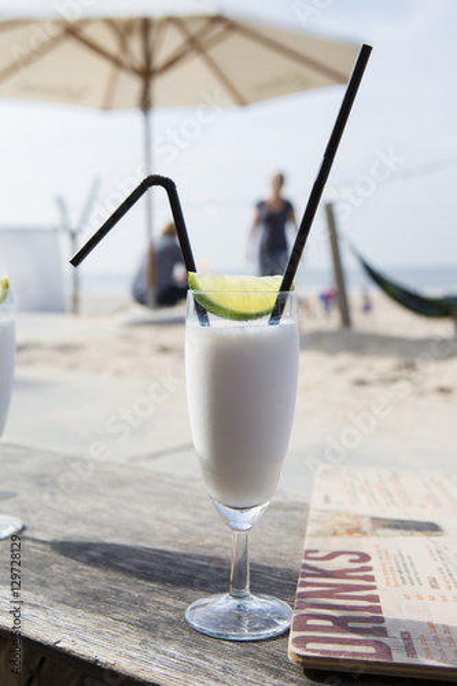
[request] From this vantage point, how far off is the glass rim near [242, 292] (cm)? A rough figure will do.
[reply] 56cm.
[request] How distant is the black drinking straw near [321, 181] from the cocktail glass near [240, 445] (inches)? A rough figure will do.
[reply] 6in.
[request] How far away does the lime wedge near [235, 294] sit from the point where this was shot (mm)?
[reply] 557mm.
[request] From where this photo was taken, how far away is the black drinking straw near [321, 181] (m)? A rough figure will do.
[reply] 0.55m.
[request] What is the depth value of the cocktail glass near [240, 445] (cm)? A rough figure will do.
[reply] 57cm.
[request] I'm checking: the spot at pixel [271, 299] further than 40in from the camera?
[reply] No.
